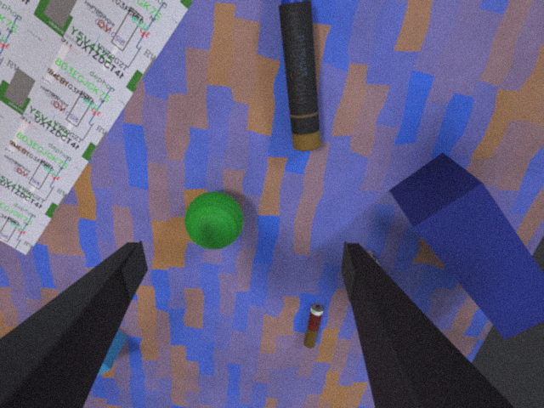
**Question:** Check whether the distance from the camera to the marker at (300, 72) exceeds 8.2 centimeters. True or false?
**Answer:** True

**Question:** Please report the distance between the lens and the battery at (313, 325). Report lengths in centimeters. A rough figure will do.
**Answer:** 29 centimeters

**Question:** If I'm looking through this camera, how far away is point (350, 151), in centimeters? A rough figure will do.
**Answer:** 23 centimeters

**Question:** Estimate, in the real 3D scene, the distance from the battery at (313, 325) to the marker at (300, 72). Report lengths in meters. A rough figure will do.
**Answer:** 0.20 meters

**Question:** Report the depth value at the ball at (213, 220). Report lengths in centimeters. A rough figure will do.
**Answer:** 21 centimeters

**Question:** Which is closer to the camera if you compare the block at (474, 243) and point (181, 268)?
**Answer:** The block at (474, 243)

